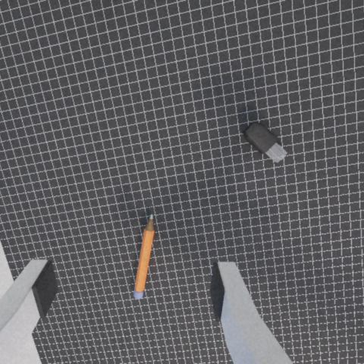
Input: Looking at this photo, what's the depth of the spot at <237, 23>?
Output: 21.3 cm.
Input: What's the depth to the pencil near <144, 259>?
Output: 24.5 cm.
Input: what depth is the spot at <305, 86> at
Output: 22.5 cm.
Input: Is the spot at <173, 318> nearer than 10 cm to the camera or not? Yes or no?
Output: No.
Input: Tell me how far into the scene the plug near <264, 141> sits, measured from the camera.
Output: 22.1 cm.
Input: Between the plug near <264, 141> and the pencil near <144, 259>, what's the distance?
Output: 15.8 cm.
